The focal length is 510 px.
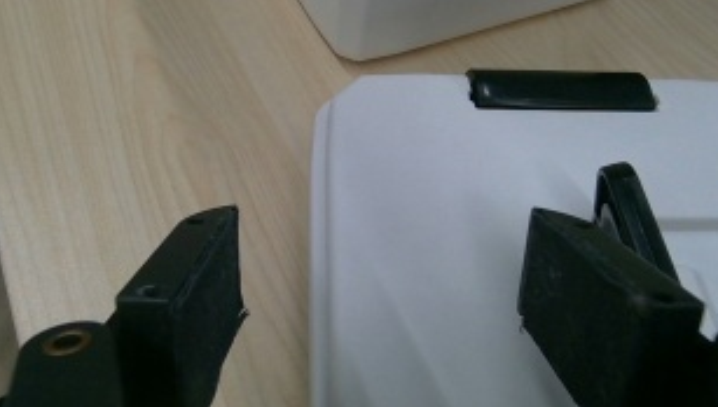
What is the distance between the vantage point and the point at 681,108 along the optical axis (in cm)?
18.9

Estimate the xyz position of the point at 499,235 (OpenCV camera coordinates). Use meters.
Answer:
(0.042, 0.010, 0.155)

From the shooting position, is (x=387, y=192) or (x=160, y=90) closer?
(x=387, y=192)

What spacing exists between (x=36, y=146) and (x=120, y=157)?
3.2cm

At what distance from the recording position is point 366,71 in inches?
8.60

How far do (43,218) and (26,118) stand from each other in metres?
0.05

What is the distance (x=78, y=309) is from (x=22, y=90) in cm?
9.7

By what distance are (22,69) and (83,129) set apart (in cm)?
4.2

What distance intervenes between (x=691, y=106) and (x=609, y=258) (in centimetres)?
14.1

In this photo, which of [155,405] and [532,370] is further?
[532,370]

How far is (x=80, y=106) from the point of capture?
19.1 cm

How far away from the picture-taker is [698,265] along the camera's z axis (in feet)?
0.54

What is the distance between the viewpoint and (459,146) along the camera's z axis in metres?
0.17

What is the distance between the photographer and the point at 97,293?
0.519 feet

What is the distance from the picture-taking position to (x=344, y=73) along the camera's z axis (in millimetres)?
216

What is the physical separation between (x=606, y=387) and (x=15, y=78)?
0.731ft

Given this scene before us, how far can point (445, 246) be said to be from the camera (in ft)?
0.50

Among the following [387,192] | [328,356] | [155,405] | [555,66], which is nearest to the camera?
[155,405]

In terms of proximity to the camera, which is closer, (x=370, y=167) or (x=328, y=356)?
(x=328, y=356)

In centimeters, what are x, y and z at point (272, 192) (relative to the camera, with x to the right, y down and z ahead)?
(-3.2, -0.4, 18.4)

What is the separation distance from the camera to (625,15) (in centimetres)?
25.7

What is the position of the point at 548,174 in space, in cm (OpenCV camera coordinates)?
(6.1, -0.9, 16.8)

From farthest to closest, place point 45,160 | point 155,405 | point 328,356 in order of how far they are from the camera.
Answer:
point 45,160 > point 328,356 > point 155,405
